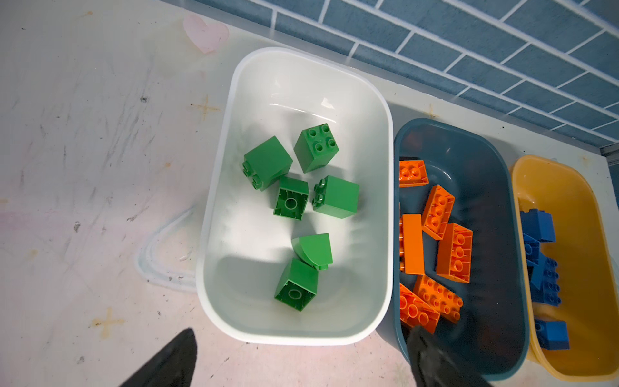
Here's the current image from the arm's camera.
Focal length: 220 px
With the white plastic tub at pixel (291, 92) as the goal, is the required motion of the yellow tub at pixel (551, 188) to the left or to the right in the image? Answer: Left
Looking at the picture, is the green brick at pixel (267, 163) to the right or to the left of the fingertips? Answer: Left
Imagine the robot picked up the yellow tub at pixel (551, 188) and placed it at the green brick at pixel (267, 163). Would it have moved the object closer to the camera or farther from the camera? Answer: Closer
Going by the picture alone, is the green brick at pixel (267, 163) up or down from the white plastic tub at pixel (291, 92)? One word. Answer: Down
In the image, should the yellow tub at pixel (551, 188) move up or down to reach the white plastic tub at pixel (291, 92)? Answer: Up
